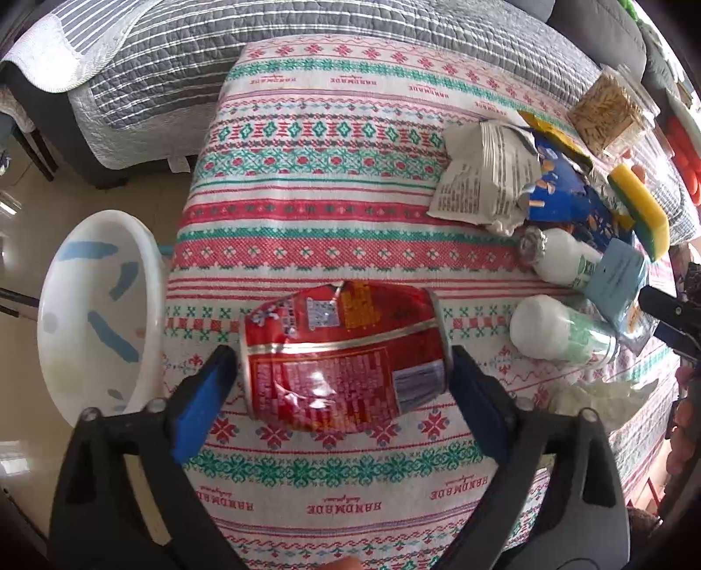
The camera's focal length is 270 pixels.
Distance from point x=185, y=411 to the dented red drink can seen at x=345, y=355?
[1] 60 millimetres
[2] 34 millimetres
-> [1] 60 millimetres
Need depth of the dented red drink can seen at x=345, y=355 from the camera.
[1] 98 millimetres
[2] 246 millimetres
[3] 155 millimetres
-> [1] 98 millimetres
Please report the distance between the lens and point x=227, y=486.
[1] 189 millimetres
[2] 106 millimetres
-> [2] 106 millimetres
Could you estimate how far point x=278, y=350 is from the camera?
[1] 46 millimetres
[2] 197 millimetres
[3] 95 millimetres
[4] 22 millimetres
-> [3] 95 millimetres
